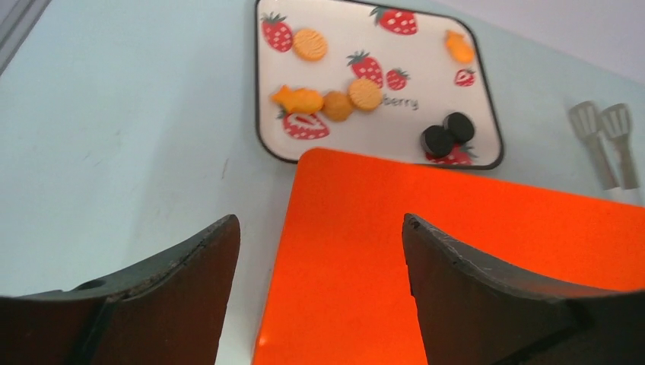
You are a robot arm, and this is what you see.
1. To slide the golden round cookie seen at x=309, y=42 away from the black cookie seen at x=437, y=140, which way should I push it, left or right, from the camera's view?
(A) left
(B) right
A
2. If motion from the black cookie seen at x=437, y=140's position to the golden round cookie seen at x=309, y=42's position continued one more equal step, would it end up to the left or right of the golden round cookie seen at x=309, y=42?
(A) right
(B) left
B
